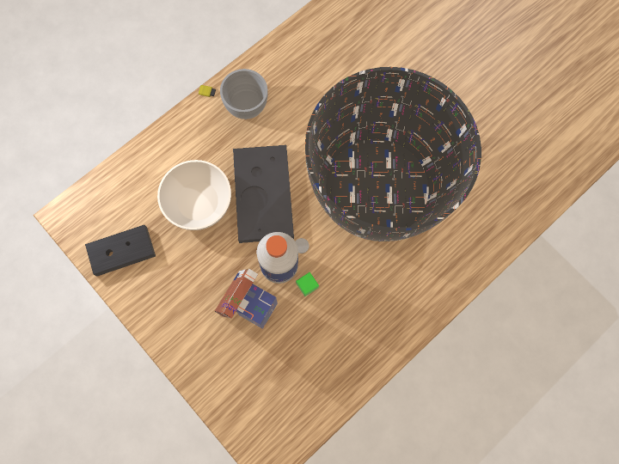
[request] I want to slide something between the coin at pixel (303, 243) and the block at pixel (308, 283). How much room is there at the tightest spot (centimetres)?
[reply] Approx. 3.8 cm
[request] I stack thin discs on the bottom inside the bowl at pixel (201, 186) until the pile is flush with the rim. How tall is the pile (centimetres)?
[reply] Approx. 3.5 cm
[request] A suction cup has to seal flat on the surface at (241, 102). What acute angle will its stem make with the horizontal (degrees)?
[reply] Approx. 90 degrees
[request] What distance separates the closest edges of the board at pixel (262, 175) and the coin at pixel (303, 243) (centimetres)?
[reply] Approx. 0.4 cm
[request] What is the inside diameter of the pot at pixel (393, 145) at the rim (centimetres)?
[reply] Approx. 24.1 cm
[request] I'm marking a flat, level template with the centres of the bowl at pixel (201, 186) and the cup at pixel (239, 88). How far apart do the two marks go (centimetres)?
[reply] Approx. 19.5 cm
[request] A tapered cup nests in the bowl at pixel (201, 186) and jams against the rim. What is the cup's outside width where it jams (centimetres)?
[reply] Approx. 11.2 cm
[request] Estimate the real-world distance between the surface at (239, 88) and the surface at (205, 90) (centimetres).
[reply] Approx. 6.0 cm
